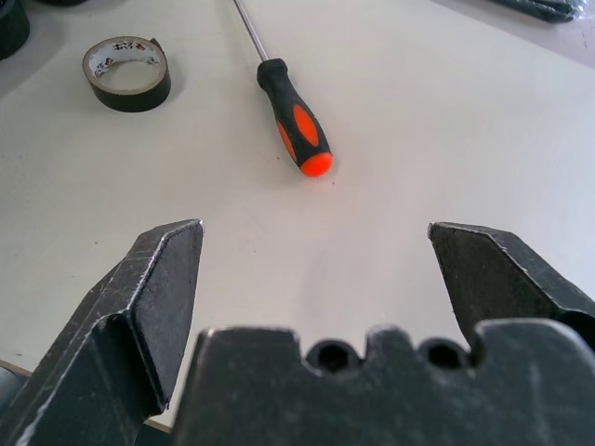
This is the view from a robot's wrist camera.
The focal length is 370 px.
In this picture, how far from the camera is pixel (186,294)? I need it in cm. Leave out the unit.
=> 8.5
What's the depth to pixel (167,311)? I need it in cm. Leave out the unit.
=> 7.2
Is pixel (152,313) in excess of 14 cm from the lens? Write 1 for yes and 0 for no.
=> 0
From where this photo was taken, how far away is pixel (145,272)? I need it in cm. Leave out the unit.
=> 6.7
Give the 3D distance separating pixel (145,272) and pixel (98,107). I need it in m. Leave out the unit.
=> 0.237
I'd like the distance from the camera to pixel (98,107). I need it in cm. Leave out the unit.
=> 25.7
